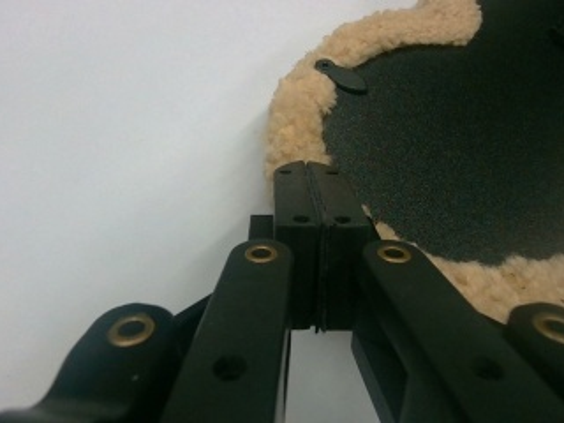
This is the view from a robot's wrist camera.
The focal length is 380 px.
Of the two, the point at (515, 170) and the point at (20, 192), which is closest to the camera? point at (515, 170)
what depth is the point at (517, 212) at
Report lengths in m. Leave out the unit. 0.113
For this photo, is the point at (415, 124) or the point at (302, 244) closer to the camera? point at (302, 244)
